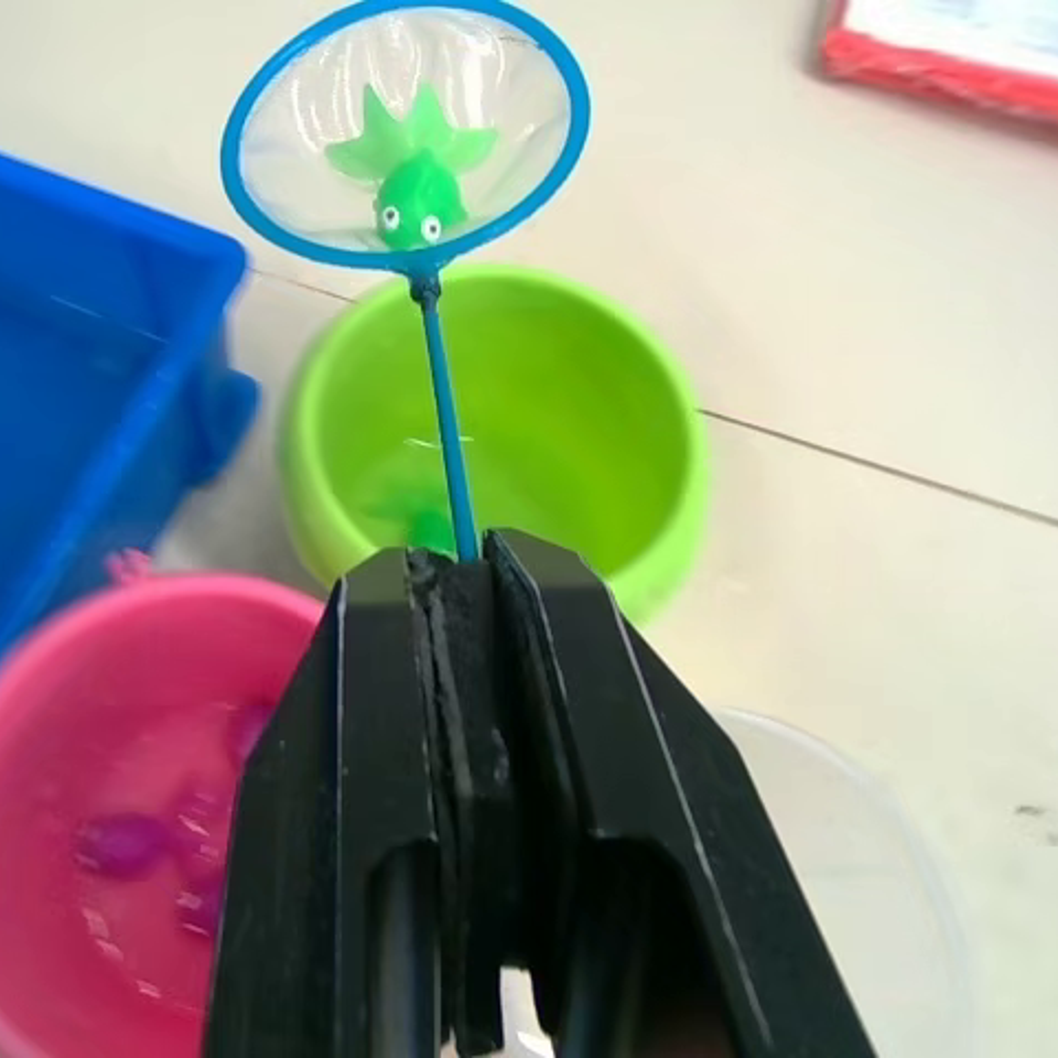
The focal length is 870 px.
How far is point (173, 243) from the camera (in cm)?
25.6
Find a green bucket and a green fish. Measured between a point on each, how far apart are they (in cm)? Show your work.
Green bucket: at (576, 413), depth ≈ 27.3 cm
Green fish: at (415, 155), depth ≈ 17.7 cm
Difference across the image ≈ 6.6 cm
Depth difference = 27.3 - 17.7 = 9.6 cm
Distance = sqrt(difference across the image^2 + depth difference^2) = sqrt(6.6^2 + 9.6^2) = 11.6 cm
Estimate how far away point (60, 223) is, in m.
0.268
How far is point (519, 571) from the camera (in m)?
0.077
